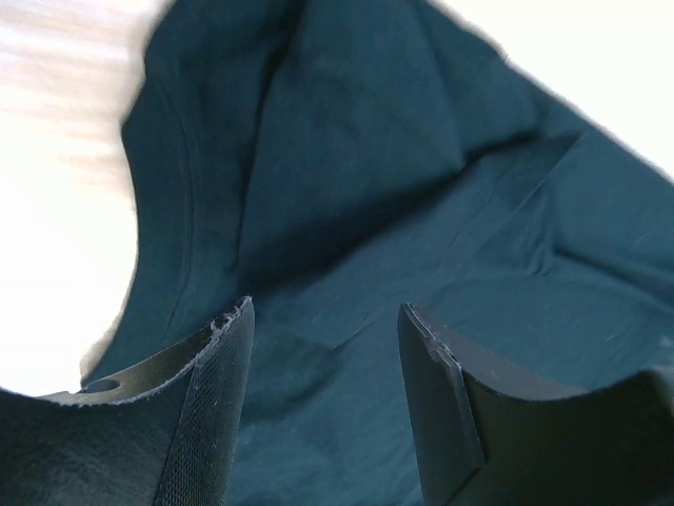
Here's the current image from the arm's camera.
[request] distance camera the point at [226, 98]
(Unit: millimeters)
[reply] 167 millimeters.
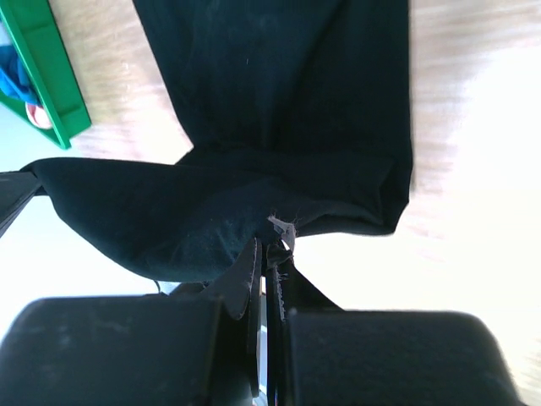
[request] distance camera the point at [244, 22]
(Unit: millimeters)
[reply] 249 millimeters.
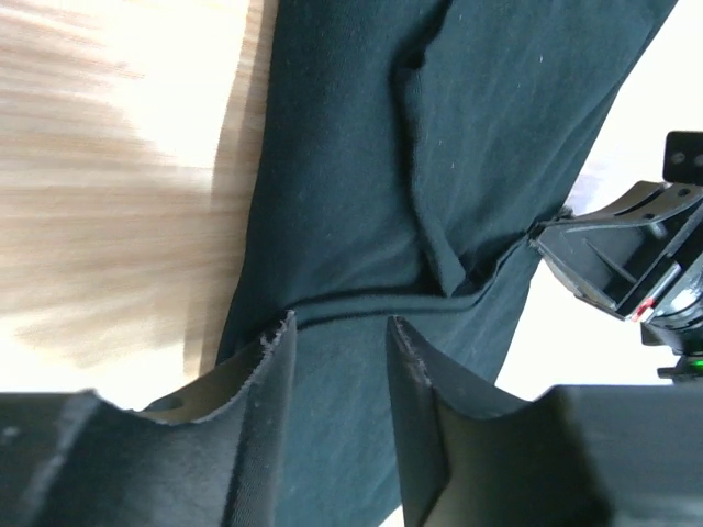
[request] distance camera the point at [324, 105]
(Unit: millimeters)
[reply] 120 millimeters.
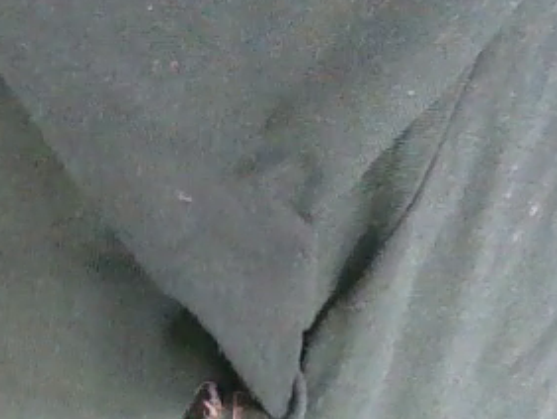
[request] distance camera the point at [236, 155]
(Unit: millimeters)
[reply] 138 millimeters.
